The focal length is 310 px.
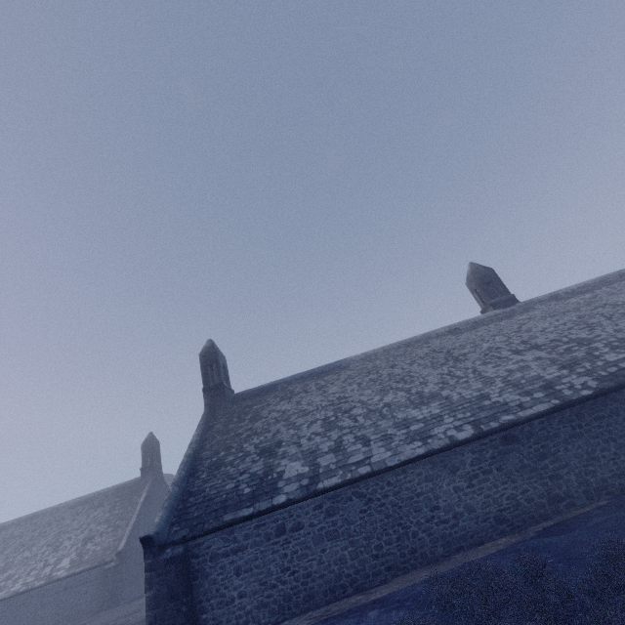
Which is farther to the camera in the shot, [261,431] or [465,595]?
[261,431]

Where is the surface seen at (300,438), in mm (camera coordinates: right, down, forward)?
(-519, 5381, 13297)

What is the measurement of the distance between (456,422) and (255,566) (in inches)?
330

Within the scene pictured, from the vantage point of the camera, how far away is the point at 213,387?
1842 cm

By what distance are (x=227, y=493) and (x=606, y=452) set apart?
13198 mm

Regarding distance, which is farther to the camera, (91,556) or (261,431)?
(91,556)

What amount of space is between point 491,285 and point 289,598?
67.8 feet

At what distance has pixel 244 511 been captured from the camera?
10.5 meters

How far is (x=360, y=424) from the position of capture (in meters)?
13.1

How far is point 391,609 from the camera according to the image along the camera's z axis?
24.6ft

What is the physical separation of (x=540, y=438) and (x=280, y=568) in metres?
9.65

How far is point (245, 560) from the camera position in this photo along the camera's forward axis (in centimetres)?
994

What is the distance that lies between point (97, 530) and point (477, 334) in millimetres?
34097

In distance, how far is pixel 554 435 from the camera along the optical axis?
10836 millimetres

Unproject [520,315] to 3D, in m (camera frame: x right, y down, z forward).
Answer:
(12.68, 0.21, 19.00)

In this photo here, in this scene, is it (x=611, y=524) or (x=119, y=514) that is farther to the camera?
(x=119, y=514)

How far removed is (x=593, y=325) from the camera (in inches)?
612

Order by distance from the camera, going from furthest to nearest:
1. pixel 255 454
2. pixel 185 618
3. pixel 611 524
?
pixel 255 454 > pixel 185 618 > pixel 611 524

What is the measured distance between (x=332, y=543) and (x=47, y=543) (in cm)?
3166

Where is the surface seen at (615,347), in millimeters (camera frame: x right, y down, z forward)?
(12910, 1476, 13305)

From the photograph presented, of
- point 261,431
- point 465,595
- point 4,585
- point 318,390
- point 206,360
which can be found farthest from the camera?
point 4,585

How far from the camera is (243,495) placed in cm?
1120

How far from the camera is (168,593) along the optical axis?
9.41 meters
